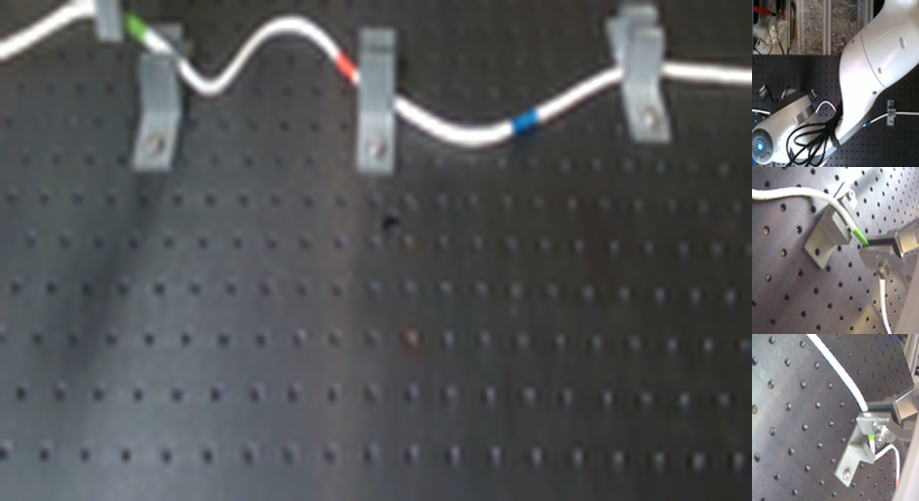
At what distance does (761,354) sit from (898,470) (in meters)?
0.285

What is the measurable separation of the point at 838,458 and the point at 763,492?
9.5 cm

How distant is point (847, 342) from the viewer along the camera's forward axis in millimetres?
181

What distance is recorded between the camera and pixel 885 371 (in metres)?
0.237

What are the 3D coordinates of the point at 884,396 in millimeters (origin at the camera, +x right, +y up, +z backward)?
(88, 30, -233)

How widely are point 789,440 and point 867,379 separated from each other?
134 mm

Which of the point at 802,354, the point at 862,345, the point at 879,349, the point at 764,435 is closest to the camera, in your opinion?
the point at 764,435

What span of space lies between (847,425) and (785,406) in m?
0.084

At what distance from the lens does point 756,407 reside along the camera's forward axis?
11.8 centimetres

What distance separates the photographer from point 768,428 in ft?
0.400

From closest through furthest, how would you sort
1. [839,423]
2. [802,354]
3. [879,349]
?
[802,354] < [839,423] < [879,349]

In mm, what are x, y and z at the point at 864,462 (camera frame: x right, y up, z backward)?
(46, -50, -203)

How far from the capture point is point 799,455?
0.142 metres

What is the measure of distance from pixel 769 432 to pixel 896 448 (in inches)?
9.04

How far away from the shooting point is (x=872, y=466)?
0.214 meters

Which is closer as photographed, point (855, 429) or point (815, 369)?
point (815, 369)

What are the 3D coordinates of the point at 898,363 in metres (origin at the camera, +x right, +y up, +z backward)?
(0.138, 0.089, -0.270)

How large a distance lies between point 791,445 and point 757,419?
40 millimetres

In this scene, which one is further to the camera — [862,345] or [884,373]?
[884,373]

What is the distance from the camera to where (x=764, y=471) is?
119 mm

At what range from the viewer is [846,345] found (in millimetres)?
180

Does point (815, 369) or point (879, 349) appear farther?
point (879, 349)

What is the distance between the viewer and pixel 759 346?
0.114m
